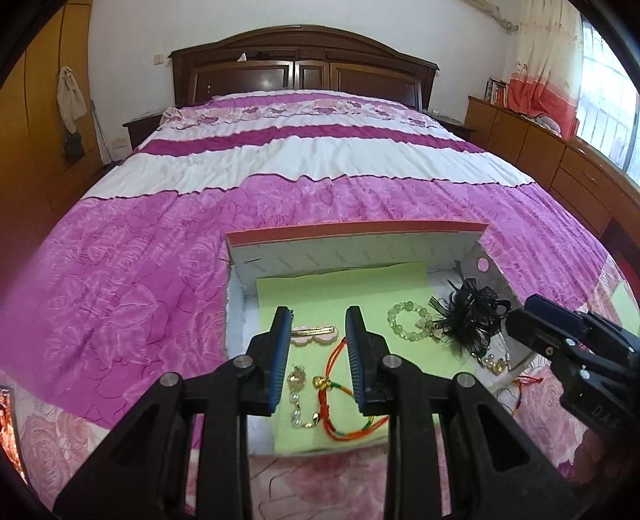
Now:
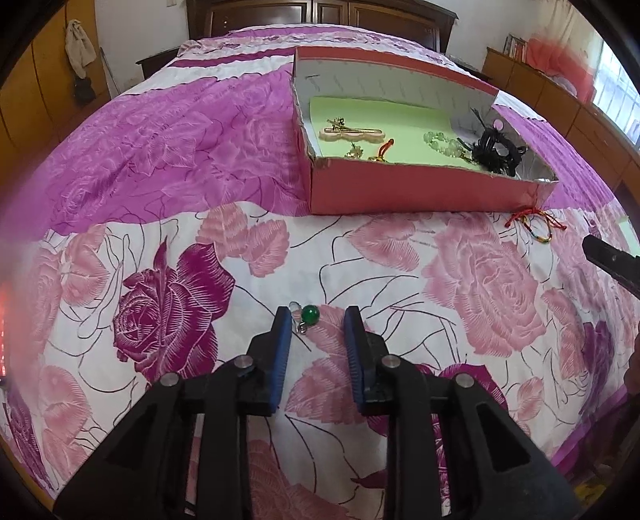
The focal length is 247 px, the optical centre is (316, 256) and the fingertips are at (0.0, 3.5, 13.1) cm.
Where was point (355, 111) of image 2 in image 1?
[309, 293]
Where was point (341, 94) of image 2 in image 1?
[291, 272]
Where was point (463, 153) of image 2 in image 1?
[432, 331]
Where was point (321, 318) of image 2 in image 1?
out of view
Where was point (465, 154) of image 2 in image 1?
[434, 331]
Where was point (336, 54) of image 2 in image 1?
[277, 236]
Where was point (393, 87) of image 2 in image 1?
[355, 254]
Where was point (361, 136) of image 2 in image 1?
[309, 340]
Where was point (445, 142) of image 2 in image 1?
[414, 312]
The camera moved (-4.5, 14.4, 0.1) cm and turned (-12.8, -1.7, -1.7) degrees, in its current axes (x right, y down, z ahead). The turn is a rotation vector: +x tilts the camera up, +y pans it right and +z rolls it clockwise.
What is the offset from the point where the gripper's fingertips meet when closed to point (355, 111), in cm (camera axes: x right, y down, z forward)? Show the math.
In image 1: (309, 293)
Lens distortion: too large to triangulate
Depth ≈ 24.2 cm
Right of the camera ≈ 4.5 cm
Down from the camera ≈ -16.4 cm
From the fingertips = (right, down, depth) − fingertips = (4.5, -16.4, 24.2) − (0.0, 3.5, 13.1) = (4.5, -19.9, 11.1) cm
Between the fingers? no
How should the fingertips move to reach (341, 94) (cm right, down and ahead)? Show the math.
In image 1: (291, 272)
Lens distortion: too large to triangulate
Depth ≈ 23.3 cm
Right of the camera ≈ 2.9 cm
Down from the camera ≈ -18.2 cm
From the fingertips = (right, down, depth) − fingertips = (2.9, -18.2, 23.3) − (0.0, 3.5, 13.1) = (2.9, -21.7, 10.2) cm
Between the fingers? no
